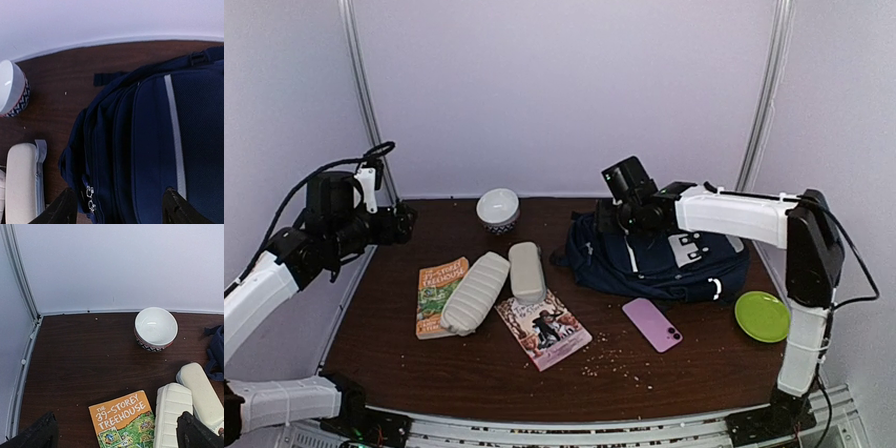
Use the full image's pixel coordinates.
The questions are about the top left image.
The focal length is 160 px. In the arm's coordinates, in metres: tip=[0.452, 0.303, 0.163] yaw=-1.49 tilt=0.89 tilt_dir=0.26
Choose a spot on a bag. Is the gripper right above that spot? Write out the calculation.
Bag: pixel (174, 140)
Where the gripper would land: (134, 189)
Offset right in the image ≈ 0.052 m
Offset up in the image ≈ 0.056 m
Image right, in the arm's axes = (cos(yaw), sin(yaw)) = (cos(-1.49), sin(-1.49)) = (0.081, -0.997)
Image up, in the arm's axes = (-sin(yaw), cos(yaw)) = (0.997, 0.081)
Move = offset right × image right + offset up × image up = 0.052 × (0.081, -0.997) + 0.056 × (0.997, 0.081) = (0.060, -0.047) m
New position = tip + move = (0.452, 0.303) + (0.060, -0.047) = (0.512, 0.256) m
Length of the move = √(0.060² + (-0.047)²) = 0.076 m
Lined up (within 0.02 m)? 0.076 ≥ 0.02, so no
